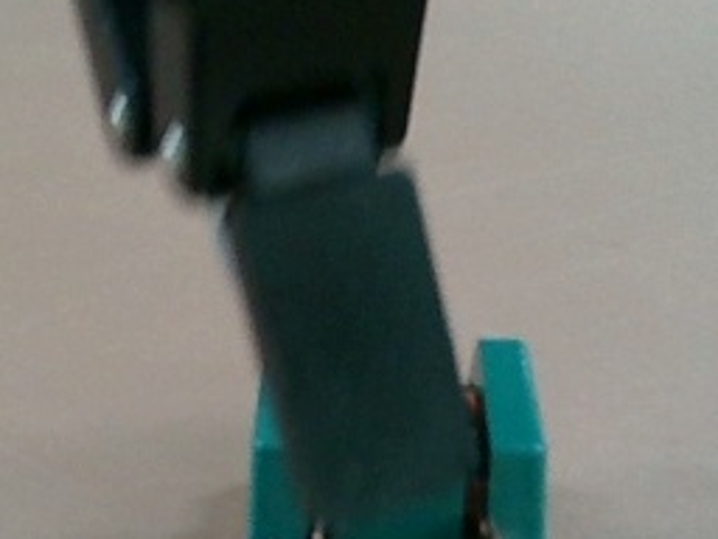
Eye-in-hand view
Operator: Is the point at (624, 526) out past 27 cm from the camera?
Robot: No
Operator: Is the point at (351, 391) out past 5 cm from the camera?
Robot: Yes
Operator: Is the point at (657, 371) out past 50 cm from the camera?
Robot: No
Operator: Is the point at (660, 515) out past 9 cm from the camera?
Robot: Yes
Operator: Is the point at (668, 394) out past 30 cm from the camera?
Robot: No
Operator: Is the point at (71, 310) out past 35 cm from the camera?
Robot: No
